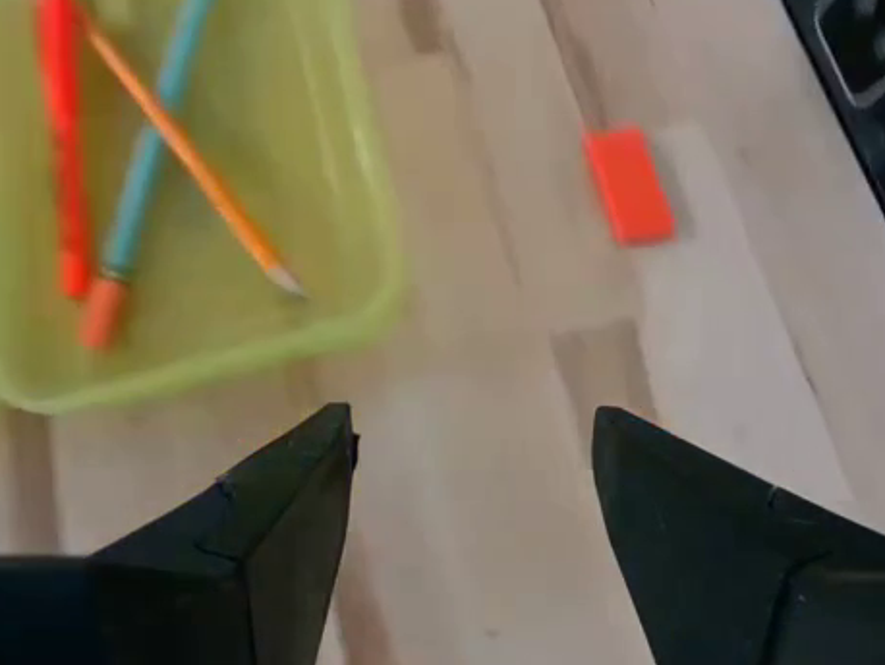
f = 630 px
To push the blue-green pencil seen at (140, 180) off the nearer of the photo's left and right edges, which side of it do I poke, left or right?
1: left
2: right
2

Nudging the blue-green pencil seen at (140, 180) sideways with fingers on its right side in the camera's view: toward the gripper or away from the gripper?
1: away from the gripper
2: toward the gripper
1

